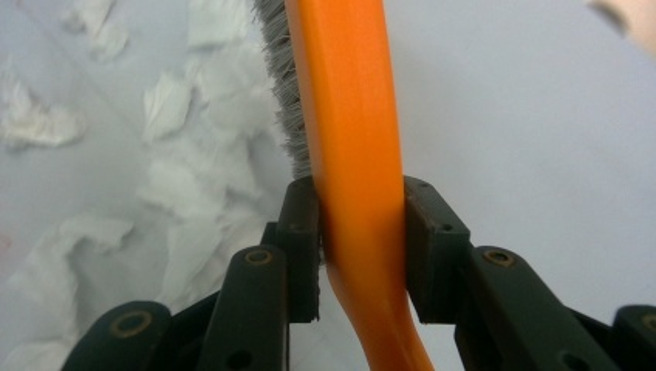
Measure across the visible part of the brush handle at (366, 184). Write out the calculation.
Physical size ≈ 2.3 cm
Endpoints: (317, 191), (402, 179)
Size in the image = √((402 - 317)² + (191 - 179)²) = 86 px
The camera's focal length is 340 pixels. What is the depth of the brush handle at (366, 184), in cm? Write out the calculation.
Depth = focal length × physical size / size in the image = 340 × 2.3 / 86 = 9.1 cm
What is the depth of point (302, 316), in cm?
7.7
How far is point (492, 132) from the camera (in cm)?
21.8
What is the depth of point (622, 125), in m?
0.230
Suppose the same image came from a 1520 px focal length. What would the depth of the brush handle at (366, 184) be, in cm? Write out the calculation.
Depth = focal length × physical size / size in the image = 1520 × 2.3 / 86 = 40.7 cm
